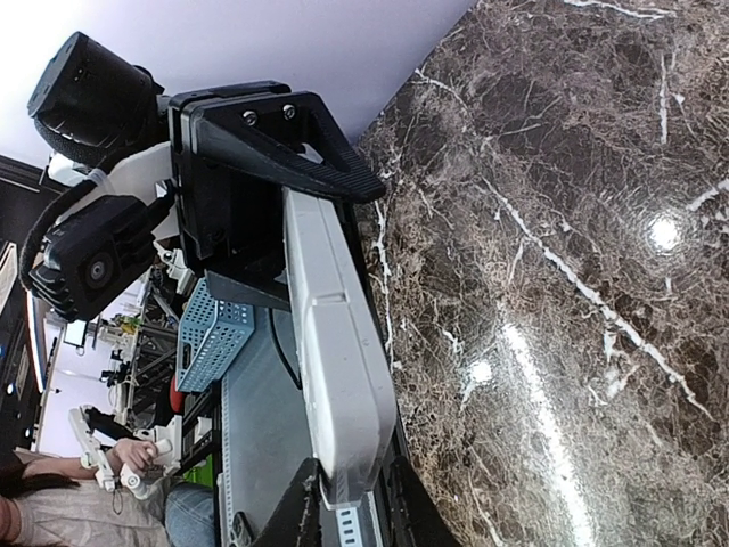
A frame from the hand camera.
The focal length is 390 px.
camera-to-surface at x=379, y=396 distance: 0.079 m
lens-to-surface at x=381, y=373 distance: 0.082 m
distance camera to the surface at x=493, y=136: 0.354 m
